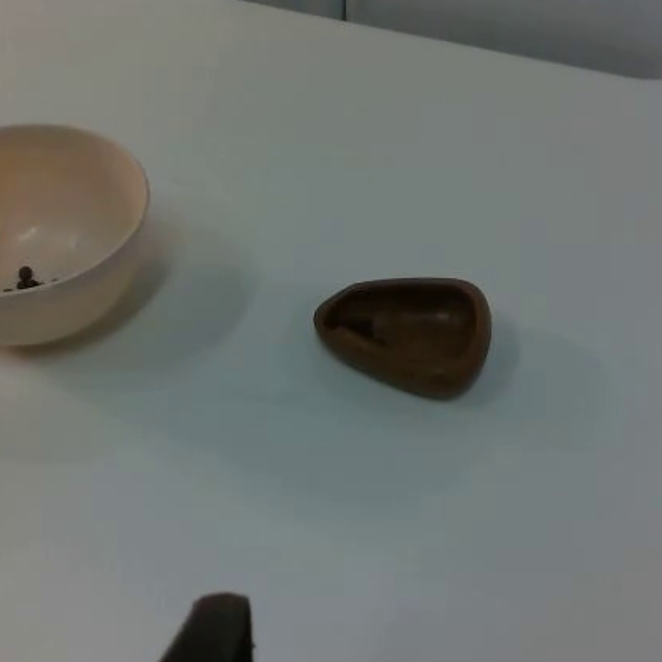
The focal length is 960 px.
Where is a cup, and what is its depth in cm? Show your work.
Position in the image: (403, 334)
Edges: (319, 338), (490, 338)
Apparent size = 490 − 319 = 171 px
True size ≈ 8.9 cm
Distance = focal length × true size ÷ apparent size = 960 × 8.9 ÷ 171 = 50.0 cm
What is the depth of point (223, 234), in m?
0.60
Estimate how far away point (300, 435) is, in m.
0.49
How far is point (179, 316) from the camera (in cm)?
55.1
